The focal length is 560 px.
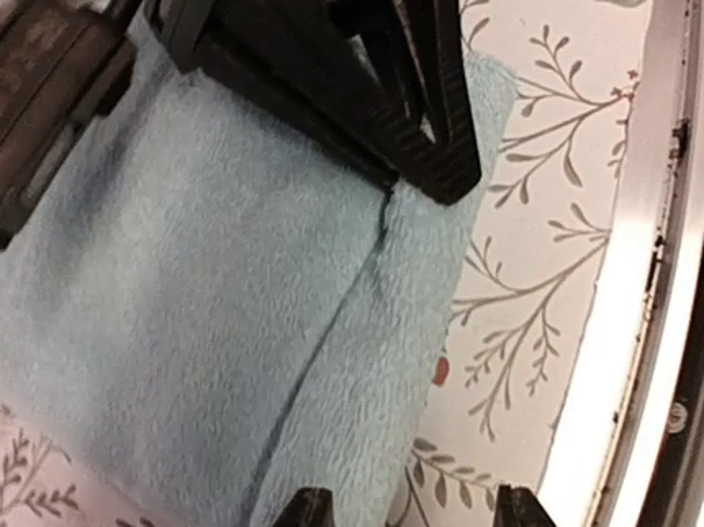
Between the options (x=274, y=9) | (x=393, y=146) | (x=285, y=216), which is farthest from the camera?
(x=285, y=216)

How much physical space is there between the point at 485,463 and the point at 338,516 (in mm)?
43

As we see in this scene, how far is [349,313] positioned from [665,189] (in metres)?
0.106

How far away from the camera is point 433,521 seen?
0.142 m

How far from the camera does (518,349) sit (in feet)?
0.495

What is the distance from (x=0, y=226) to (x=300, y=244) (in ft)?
0.270

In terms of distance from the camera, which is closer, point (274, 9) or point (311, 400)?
point (274, 9)

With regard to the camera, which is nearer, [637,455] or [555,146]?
[637,455]

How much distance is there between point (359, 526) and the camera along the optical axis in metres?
0.131

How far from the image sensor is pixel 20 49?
0.092 meters

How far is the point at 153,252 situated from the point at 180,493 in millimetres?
72

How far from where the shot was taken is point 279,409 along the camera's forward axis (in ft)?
0.481

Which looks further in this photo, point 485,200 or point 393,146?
point 485,200

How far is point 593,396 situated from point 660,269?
4.4cm

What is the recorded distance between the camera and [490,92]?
173 mm

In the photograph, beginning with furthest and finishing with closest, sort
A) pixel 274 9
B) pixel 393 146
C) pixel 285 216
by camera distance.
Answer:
1. pixel 285 216
2. pixel 393 146
3. pixel 274 9

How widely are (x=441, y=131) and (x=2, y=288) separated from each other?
0.518 feet

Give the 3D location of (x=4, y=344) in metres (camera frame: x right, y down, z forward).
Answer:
(-0.121, 0.029, 0.168)

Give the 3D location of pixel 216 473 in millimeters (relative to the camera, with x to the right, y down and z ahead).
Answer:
(-38, 58, 146)

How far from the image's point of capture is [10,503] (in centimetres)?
16.4

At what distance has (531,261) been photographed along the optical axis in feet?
0.515

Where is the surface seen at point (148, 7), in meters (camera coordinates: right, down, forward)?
(-0.066, -0.078, 0.155)

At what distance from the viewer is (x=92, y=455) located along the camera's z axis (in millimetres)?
155
